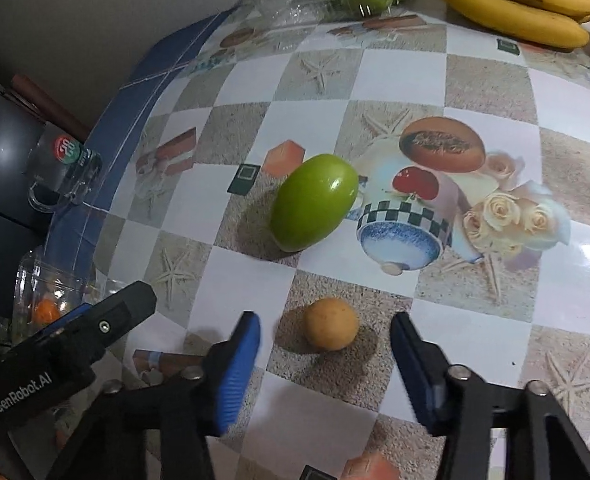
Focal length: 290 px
the spot at pixel (350,272) camera depth: 15.0 cm
estimated depth of the spot at pixel (128,352): 20.1 cm
depth at the spot at pixel (122,300): 11.6 cm
measured depth of the spot at pixel (268,393): 14.6 cm
the spot at pixel (329,279) observed depth: 15.4 cm
the spot at pixel (149,242) distance from the spot at pixel (128,352): 9.8 cm
